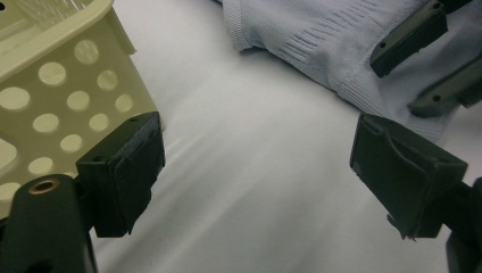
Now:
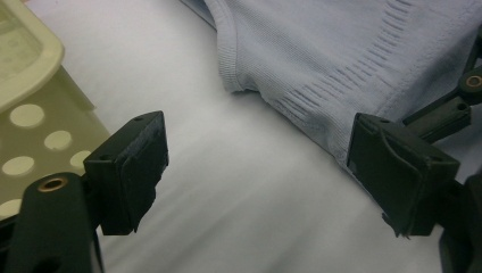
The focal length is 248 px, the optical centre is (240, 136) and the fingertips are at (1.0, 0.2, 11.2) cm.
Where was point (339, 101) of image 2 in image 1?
[336, 40]
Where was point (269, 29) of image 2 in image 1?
out of view
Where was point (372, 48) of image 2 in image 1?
out of view
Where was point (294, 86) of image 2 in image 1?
[294, 32]
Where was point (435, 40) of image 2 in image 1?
out of view
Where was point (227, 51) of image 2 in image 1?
[233, 10]
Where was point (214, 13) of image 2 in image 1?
out of view
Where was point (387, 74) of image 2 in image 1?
[378, 16]
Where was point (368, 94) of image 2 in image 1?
[362, 34]
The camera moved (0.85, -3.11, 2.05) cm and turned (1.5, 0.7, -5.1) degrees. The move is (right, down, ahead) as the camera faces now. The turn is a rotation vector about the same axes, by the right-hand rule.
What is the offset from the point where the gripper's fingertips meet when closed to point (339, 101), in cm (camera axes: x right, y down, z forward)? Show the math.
Match in image 1: (336, 40)
Lens distortion: small
With the camera's turn undone = (336, 40) rotated by (-1.5, -0.7, 5.1) degrees = (339, 56)
Parallax in y = 56 − 101 = -45 px
Pixels from centre = 56 − 136 = -80 px
Depth = (focal length × move down − pixels from centre × move ahead) / parallax = (248 × (-3.11) − (-80) × 2.05) / (-45) = (-771.28 − (-164)) / (-45) = -607.28 / (-45) = 13.5 cm
Right of the camera = (x − centre x) × depth / focal length = (339 − 240) × 13.5 / 248 = 5.4 cm
Down from the camera = (y − centre y) × depth / focal length = (101 − 136) × 13.5 / 248 = -1.9 cm
Offset = (right, down, depth) − fingertips = (5.4, -1.9, 13.5) − (1.0, 0.2, 11.2) = (4.4, -2.1, 2.3) cm
Would the fingertips close on that exact spot? no
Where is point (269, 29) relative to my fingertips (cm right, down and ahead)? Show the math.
Match in image 1: out of view, so can't triangulate
Estimated depth ≈ 15.9 cm
Right of the camera = (x − centre x) × depth / focal length = (269 − 240) × 15.9 / 248 = 1.9 cm
Down from the camera = (y − centre y) × depth / focal length = (29 − 136) × 15.9 / 248 = -6.9 cm
Offset = (right, down, depth) − fingertips = (1.9, -6.9, 15.9) − (1.0, 0.2, 11.2) = (0.9, -7.1, 4.7) cm
Would the fingertips close on that exact spot? no
